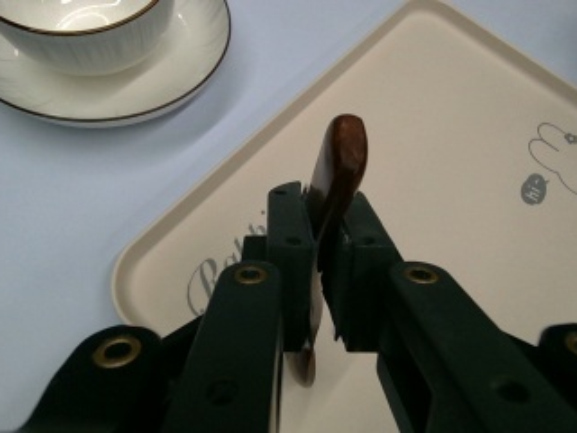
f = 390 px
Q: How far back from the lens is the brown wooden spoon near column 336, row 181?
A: approx. 8.5 cm
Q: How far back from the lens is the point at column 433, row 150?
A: approx. 30.1 cm
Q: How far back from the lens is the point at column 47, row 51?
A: approx. 21.8 cm
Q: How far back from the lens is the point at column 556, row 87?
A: approx. 34.5 cm
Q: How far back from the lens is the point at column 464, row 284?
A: approx. 26.2 cm
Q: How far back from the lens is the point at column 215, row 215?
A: approx. 25.4 cm
